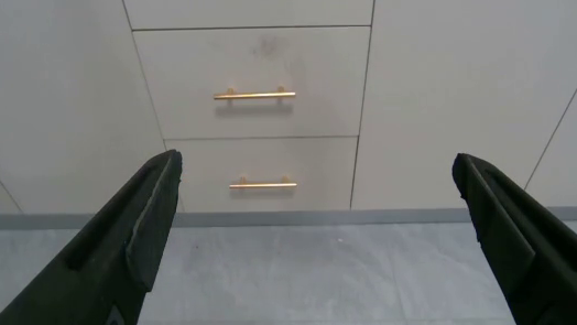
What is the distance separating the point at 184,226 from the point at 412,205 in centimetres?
63.7

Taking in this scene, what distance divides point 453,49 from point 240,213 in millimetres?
654

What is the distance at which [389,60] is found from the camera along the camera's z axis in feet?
2.31

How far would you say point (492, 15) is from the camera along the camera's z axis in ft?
2.12

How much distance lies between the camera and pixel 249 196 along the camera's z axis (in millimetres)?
932

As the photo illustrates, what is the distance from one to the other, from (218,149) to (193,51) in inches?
9.16

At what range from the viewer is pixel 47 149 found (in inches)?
32.26

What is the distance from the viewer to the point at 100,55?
0.67 metres

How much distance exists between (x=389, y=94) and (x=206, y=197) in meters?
0.52

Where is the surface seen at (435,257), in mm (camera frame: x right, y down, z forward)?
(379, 244, 911)

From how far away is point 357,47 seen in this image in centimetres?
68.7

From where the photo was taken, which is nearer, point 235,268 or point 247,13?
point 247,13

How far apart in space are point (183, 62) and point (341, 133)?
0.37m

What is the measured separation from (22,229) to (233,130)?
2.430ft

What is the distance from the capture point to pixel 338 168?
882mm

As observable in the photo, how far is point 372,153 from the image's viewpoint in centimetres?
86.3

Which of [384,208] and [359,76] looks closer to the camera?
[359,76]

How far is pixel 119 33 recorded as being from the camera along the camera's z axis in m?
0.65

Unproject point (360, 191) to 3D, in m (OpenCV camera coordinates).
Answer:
(0.187, 0.075, 0.931)

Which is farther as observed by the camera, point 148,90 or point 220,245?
point 220,245

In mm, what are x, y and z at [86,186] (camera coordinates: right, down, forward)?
(-506, 61, 900)
